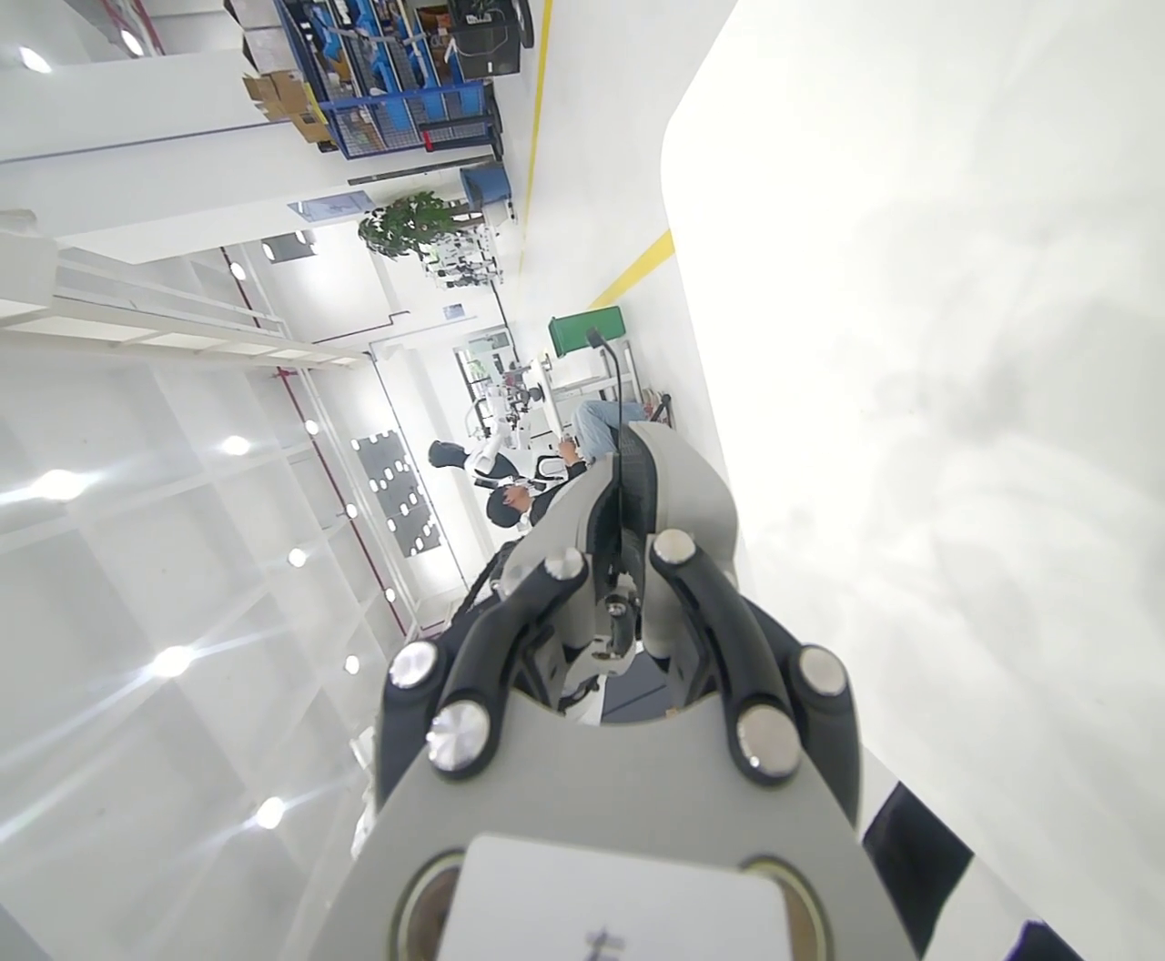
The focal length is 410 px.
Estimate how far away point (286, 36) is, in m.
3.532
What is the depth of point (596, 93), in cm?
201.0
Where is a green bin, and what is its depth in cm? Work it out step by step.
Position in the image: (568, 331)
Edge pixels: (552, 339), (621, 316)
Size in the image = √((621 − 552)² + (339 − 316)²) = 73 px
Real size ≈ 47.2 cm
Depth = focal length × real size / size in the image = 410 × 47.2 / 73 = 265.1 cm
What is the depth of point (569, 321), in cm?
245.8
